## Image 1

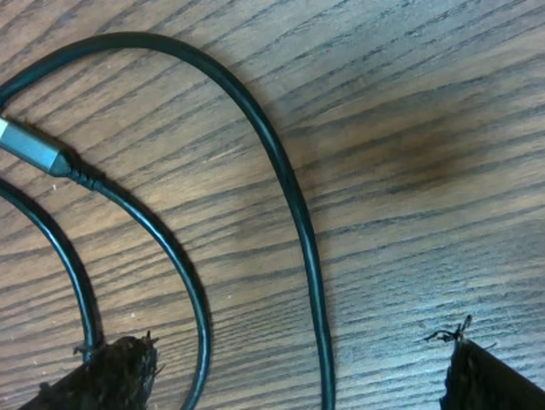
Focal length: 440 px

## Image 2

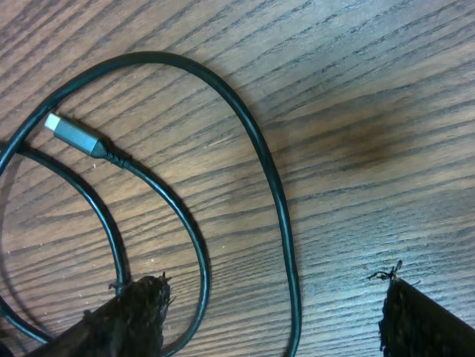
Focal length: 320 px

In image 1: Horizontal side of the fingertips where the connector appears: left
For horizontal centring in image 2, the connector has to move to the right.
